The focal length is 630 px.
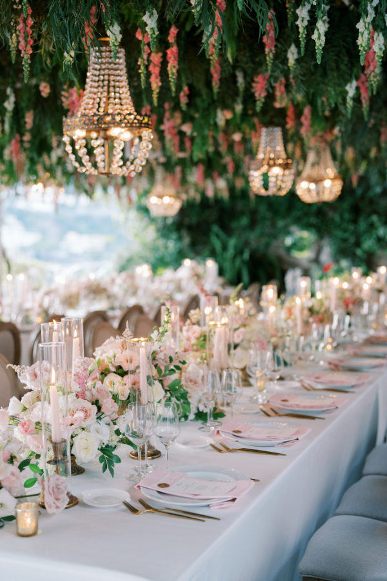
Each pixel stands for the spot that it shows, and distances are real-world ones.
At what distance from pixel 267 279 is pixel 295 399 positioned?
29.5ft

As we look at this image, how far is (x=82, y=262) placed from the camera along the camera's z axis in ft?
40.4

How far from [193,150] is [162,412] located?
437 centimetres

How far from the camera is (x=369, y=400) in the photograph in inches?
124

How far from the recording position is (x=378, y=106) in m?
5.29

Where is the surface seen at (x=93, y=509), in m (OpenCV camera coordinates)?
(-0.26, 0.57, 1.63)

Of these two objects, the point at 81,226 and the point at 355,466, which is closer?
the point at 355,466

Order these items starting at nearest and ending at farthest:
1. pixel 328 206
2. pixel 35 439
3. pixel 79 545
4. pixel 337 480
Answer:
pixel 79 545
pixel 35 439
pixel 337 480
pixel 328 206

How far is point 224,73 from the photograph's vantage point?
436 centimetres

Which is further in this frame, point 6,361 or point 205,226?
point 205,226

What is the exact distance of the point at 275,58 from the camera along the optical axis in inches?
153

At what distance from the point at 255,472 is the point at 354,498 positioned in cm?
83

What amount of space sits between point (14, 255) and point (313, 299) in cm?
790

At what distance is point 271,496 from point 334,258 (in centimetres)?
956

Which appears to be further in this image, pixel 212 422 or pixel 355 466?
pixel 355 466

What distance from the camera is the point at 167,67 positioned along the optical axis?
4344mm

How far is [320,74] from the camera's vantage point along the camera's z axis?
400 cm

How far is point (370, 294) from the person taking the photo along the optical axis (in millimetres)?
5820

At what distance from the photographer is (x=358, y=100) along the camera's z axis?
495 centimetres

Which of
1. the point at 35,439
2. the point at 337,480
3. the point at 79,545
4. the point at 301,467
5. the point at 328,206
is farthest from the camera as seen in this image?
the point at 328,206

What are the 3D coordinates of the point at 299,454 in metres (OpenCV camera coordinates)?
(0.35, 0.54, 2.05)

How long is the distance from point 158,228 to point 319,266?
321 cm

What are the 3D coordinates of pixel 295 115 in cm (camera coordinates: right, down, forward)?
(98, -168, 603)
